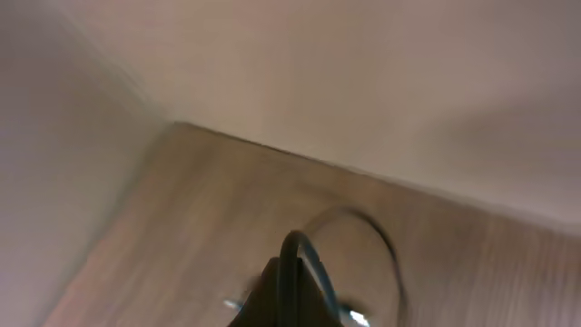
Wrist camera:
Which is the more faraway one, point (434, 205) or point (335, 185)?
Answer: point (335, 185)
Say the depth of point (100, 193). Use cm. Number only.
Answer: 48.9
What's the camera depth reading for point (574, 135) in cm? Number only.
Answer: 16.6
